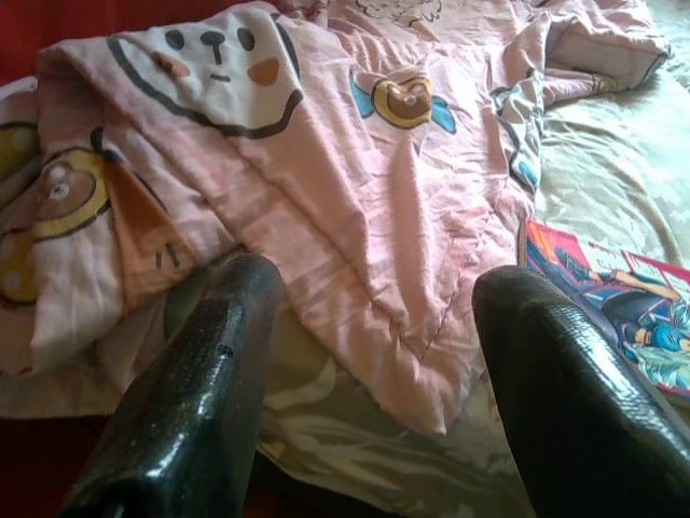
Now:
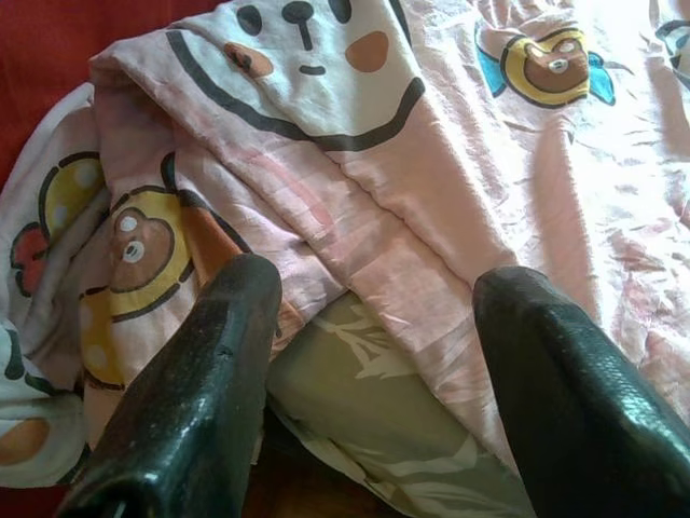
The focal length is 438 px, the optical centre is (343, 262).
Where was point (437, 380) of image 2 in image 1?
[303, 308]
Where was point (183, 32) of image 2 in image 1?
[120, 40]
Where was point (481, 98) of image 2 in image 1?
[351, 115]
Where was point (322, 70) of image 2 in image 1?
[228, 79]
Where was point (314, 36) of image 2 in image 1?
[223, 55]
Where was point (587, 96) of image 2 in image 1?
[429, 122]
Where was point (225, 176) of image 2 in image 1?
[144, 143]
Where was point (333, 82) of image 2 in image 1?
[236, 88]
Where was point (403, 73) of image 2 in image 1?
[288, 87]
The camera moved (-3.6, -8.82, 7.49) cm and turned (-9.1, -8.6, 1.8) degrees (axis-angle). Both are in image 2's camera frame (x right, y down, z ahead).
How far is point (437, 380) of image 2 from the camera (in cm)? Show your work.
Match in image 1: (303, 308)
Lens distortion: small
With the camera's turn undone = (303, 308) rotated by (9.1, 8.6, -1.8) degrees = (369, 238)
Parallax in y = 238 - 380 = -142 px
Pixels from centre = 238 - 262 = -24 px
Depth = (focal length * move down - pixels from centre * move ahead) / parallax = (438 * (-8.82) - (-24) * 7.49) / (-142) = (-3863.16 - (-179.76)) / (-142) = -3683.4 / (-142) = 25.9 cm
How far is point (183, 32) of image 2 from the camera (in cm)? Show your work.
Match in image 1: (120, 40)
Lens distortion: small
With the camera's turn undone = (120, 40) rotated by (9.1, 8.6, -1.8) degrees = (173, -30)
Parallax in y = -30 - 32 = -62 px
Pixels from centre = -30 - 262 = -292 px
Depth = (focal length * move down - pixels from centre * move ahead) / parallax = (438 * (-8.82) - (-292) * 7.49) / (-62) = (-3863.16 - (-2187.08)) / (-62) = -1676.08 / (-62) = 27.0 cm
